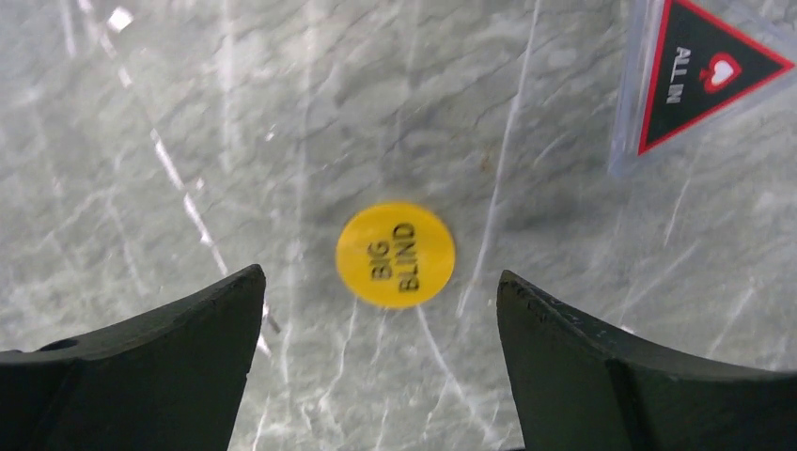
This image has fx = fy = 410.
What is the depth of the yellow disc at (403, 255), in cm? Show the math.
Real span: about 4.9 cm
Edge pixels: (336, 255), (454, 255)
Span in pixels = 454 - 336 = 118 px
Depth = focal length * real span / span in pixels = 410 * 4.9 / 118 = 17.0 cm
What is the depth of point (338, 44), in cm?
13.9
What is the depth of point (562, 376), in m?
0.089
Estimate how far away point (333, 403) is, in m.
0.218
